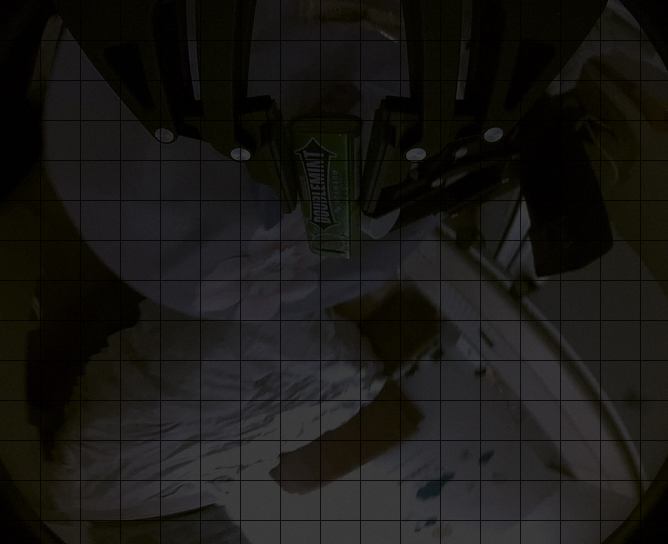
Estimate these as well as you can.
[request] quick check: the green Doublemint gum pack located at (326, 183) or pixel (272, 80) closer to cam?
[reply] the green Doublemint gum pack located at (326, 183)
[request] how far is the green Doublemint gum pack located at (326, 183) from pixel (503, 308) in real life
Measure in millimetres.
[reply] 981 mm
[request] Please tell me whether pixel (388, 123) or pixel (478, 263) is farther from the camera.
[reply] pixel (478, 263)
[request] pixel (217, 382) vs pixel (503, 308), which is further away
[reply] pixel (503, 308)
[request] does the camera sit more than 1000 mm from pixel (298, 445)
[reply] yes
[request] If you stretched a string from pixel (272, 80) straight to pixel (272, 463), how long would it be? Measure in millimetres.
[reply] 2652 mm
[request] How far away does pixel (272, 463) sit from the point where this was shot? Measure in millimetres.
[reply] 1835 mm
